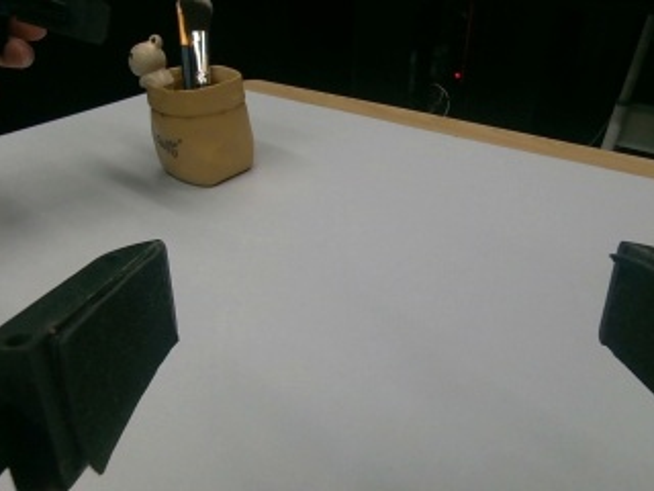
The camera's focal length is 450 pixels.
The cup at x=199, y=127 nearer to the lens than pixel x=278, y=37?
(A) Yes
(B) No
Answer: A
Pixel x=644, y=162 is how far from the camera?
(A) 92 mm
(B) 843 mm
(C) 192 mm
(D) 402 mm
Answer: D
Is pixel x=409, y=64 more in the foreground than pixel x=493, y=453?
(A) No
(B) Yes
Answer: A
